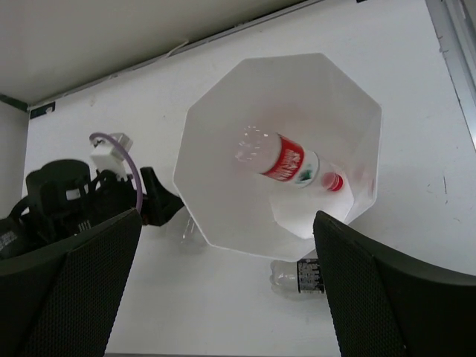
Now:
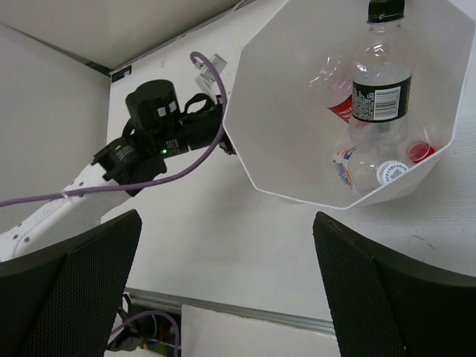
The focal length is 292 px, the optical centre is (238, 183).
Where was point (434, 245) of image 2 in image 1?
hidden
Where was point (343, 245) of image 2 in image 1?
on the gripper
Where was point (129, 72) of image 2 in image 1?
[52, 109]
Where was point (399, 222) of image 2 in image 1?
hidden
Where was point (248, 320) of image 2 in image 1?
out of view
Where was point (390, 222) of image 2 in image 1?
hidden
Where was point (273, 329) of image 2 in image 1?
out of view
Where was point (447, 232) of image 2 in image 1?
hidden
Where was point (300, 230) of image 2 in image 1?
[244, 269]
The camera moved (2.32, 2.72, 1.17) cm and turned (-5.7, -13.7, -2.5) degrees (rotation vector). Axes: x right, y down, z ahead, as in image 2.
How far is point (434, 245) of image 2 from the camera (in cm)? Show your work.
Same point in image 1: hidden, so can't triangulate
Estimated depth ≈ 42.8 cm
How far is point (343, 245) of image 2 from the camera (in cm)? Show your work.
Same point in image 1: it moves with the camera, so can't triangulate
Estimated depth ≈ 10.5 cm
